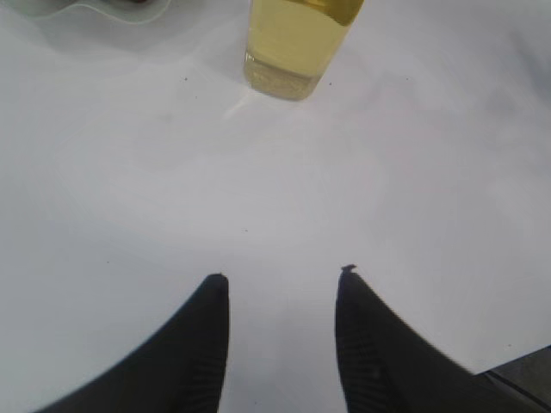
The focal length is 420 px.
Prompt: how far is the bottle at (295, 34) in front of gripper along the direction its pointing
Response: 166 millimeters from the fingertips.

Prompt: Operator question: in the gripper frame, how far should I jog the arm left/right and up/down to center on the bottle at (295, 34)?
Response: The gripper should go 8 millimeters to the right and 70 millimeters up.

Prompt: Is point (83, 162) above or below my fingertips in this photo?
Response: In the photo, point (83, 162) is above the fingertips.

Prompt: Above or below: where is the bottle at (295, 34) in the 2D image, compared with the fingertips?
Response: The bottle at (295, 34) appears above the fingertips in the 2D image.

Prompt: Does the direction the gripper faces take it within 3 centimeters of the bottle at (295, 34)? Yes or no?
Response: No

